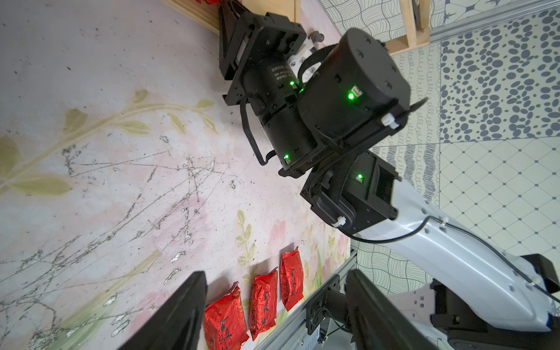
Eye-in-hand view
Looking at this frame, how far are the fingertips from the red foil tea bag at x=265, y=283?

Right now, the red foil tea bag at x=265, y=283 is 260 millimeters from the gripper tips.

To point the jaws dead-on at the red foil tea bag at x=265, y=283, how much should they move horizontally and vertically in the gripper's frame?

The alignment correction needed for the red foil tea bag at x=265, y=283 in the tool frame is 18 millimeters to the left and 213 millimeters down.

